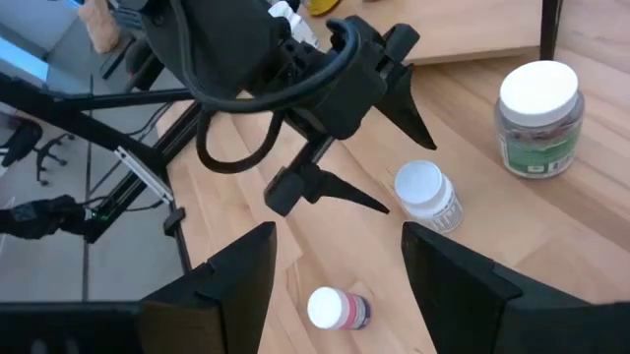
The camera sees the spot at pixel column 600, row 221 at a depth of 28.2 cm.
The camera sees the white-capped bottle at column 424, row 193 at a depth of 28.2 cm.
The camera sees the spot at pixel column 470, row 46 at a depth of 37.2 cm.
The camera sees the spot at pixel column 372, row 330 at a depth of 35.0 cm.
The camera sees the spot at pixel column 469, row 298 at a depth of 7.0 cm.
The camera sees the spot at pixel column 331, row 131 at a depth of 20.1 cm.
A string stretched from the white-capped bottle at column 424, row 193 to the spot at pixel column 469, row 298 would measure 22.2 cm.
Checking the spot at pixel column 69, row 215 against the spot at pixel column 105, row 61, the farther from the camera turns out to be the spot at pixel column 105, row 61.
